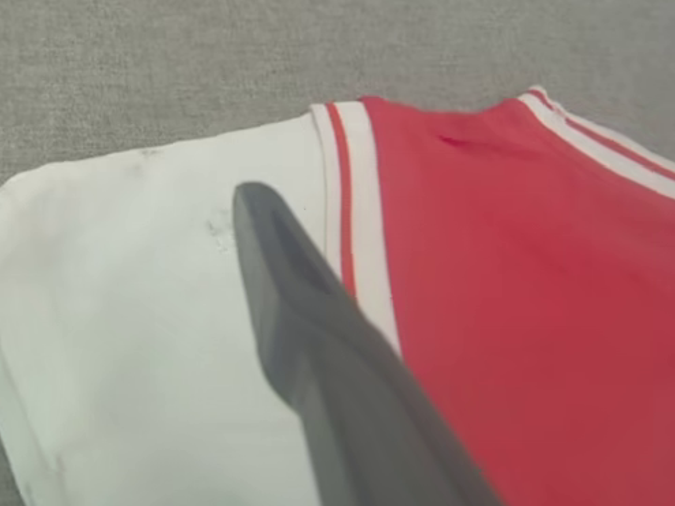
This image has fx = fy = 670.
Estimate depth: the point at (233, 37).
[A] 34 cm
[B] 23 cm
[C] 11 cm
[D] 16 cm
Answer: [B] 23 cm
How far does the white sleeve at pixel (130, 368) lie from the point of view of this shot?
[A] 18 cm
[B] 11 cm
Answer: [A] 18 cm
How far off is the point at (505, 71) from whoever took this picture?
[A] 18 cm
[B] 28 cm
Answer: [B] 28 cm
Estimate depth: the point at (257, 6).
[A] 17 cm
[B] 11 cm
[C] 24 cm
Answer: [C] 24 cm
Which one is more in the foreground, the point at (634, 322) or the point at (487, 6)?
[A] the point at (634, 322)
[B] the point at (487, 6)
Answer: [A] the point at (634, 322)
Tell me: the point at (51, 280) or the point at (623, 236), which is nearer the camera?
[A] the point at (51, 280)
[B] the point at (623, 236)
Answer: [A] the point at (51, 280)
